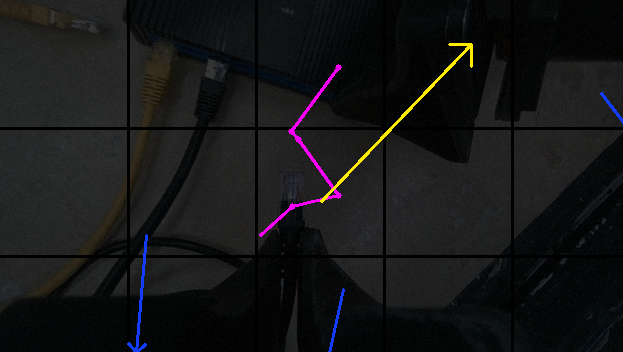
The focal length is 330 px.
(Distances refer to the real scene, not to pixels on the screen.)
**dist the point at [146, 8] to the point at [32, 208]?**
Roughly 12.3cm

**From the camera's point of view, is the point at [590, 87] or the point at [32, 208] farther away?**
The point at [590, 87]

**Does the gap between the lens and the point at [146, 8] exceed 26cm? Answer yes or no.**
No

